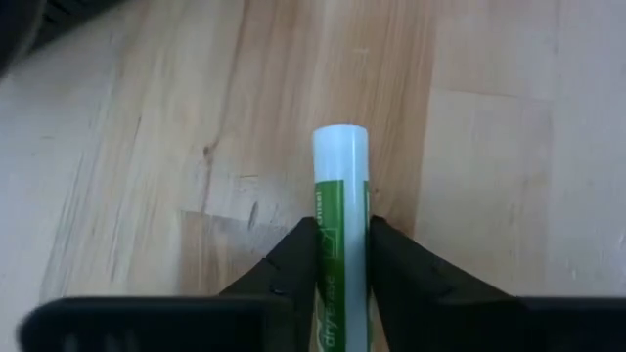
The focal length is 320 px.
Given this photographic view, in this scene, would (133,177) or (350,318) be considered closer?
(350,318)

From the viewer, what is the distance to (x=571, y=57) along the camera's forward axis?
4.12 inches

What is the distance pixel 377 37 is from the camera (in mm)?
111

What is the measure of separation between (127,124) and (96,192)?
26 millimetres

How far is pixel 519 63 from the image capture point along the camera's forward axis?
10.6cm

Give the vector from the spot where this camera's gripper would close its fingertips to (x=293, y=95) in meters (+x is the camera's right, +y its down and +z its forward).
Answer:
(-0.017, -0.048, 0.001)

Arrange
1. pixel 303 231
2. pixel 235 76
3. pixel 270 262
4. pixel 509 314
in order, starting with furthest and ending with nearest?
pixel 235 76 → pixel 303 231 → pixel 270 262 → pixel 509 314

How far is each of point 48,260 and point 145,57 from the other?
0.262 ft

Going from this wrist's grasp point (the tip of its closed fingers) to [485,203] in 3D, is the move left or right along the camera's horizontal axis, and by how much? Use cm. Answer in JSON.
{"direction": "right", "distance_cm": 4.4}

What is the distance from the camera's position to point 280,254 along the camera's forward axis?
0.250ft

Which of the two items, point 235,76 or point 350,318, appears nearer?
point 350,318

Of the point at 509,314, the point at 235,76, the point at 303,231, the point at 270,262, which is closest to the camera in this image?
the point at 509,314

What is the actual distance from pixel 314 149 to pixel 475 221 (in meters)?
0.056

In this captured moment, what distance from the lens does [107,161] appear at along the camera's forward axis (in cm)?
11.2

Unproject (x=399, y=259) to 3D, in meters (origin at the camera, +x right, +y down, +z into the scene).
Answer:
(0.020, 0.019, 0.076)

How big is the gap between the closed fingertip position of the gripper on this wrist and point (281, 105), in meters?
0.050

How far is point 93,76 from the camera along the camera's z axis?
0.385 ft

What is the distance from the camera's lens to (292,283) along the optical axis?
6.3 cm

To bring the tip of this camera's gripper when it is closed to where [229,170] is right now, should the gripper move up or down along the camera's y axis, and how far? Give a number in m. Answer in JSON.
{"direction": "up", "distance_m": 0.022}

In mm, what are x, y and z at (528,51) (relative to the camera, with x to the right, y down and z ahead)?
(72, -43, 106)

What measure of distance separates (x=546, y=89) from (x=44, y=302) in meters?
0.184

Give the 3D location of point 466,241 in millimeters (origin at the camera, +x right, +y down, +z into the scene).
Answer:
(48, 20, 100)

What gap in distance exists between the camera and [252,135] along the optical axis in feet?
0.359

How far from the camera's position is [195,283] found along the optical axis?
0.343ft

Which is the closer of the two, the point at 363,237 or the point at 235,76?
the point at 363,237

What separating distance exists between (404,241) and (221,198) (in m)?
0.061

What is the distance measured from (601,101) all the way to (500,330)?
10.2 cm
